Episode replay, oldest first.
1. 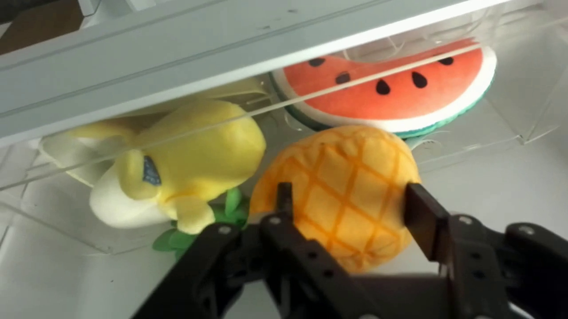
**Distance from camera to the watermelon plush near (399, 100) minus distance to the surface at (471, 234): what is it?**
The range offset of the watermelon plush near (399, 100) beyond the surface at (471, 234) is 2.5 inches.

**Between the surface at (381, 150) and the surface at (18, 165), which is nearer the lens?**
Comparing the surface at (18, 165) and the surface at (381, 150), the smaller distance from the camera belongs to the surface at (381, 150).

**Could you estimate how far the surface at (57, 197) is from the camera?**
The camera is separated from the surface at (57, 197) by 8.9 inches.

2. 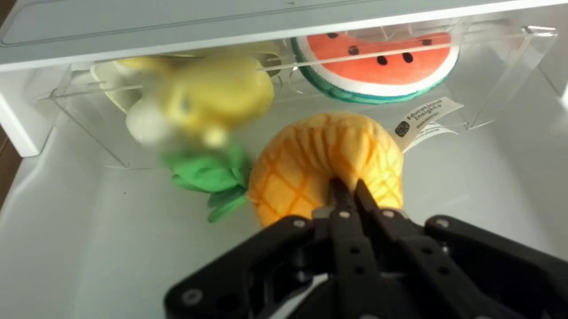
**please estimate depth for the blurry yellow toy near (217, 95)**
The z-distance from the camera to the blurry yellow toy near (217, 95) is 8.9 inches.

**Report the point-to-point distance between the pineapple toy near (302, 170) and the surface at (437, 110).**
The distance separating the pineapple toy near (302, 170) and the surface at (437, 110) is roughly 3.8 inches.

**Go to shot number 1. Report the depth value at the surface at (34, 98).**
The camera sees the surface at (34, 98) at a depth of 6.5 inches.

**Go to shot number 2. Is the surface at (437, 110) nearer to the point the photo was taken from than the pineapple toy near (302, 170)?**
no

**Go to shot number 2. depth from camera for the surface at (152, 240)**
The photo places the surface at (152, 240) at a depth of 12.1 inches.

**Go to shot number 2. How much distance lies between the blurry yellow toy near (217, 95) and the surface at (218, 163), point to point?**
The direct distance between the blurry yellow toy near (217, 95) and the surface at (218, 163) works out to 1.9 inches.

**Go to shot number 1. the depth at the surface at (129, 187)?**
Judging by eye, the surface at (129, 187) is 6.6 inches from the camera.

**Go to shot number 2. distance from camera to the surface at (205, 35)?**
The surface at (205, 35) has a depth from the camera of 7.8 inches.

